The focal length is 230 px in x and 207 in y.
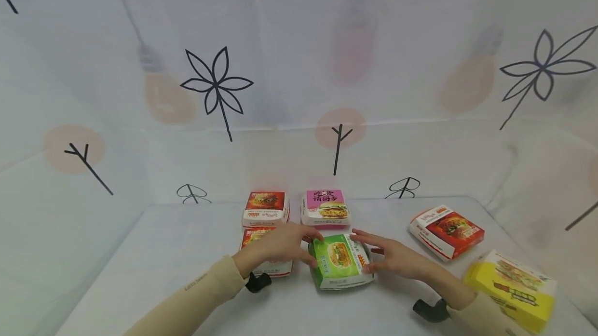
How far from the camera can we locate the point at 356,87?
18.23 inches

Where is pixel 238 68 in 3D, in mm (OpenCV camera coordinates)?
(-115, -209, 427)

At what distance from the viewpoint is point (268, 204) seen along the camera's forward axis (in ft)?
1.96

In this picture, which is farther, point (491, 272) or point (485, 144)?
point (485, 144)

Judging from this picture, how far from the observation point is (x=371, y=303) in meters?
0.44

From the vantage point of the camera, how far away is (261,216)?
574 millimetres

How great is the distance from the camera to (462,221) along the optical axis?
53.1 cm

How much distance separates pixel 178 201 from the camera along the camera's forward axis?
0.69 meters

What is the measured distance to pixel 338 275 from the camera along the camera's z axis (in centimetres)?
44.6

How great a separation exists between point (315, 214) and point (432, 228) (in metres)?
0.27

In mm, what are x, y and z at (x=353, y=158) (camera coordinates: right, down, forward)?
(141, -27, 588)

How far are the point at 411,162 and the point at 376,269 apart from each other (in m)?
0.32

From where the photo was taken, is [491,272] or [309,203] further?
[309,203]

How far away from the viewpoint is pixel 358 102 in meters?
0.48

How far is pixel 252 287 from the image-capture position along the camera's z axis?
39.8cm

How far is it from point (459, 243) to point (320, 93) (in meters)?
0.46

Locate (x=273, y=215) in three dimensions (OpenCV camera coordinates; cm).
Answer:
(-6.6, 13.4, 57.2)

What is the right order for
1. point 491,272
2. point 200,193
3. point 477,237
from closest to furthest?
point 491,272 < point 477,237 < point 200,193

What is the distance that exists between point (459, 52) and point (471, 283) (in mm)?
476

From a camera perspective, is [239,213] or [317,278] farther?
[239,213]

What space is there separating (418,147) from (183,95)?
550 millimetres

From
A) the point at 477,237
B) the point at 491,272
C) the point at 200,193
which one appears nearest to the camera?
the point at 491,272

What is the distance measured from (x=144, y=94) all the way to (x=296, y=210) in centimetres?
48.4
